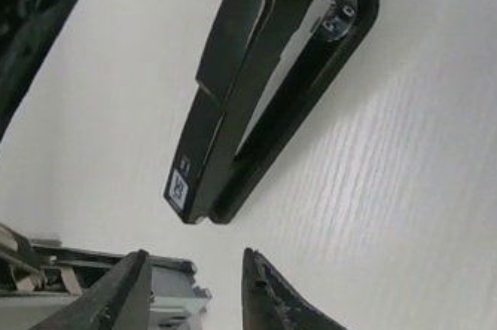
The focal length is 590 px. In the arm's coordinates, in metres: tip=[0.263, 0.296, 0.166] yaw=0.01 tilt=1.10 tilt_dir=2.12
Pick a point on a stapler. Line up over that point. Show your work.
Stapler: at (243, 70)
Spot straight below the gripper: (433, 232)
Offset right in the picture ≈ -0.055 m
Offset up in the picture ≈ 0.069 m
Picture right, in the arm's axes = (cos(yaw), sin(yaw)) = (cos(0.01), sin(0.01)) = (1.000, 0.010)
Picture up, in the arm's axes = (-sin(yaw), cos(yaw)) = (-0.010, 1.000)
Move = offset right · picture right + offset up · picture up = -0.055 · (1.000, 0.010) + 0.069 · (-0.010, 1.000) = (-0.056, 0.068) m
Goal = tip + move = (0.263, 0.296) + (-0.056, 0.068) = (0.207, 0.364) m
Distance to move = √((-0.056)² + 0.068²) = 0.088 m
Already lined up (within 0.02 m)? 0.088 ≥ 0.02, so no
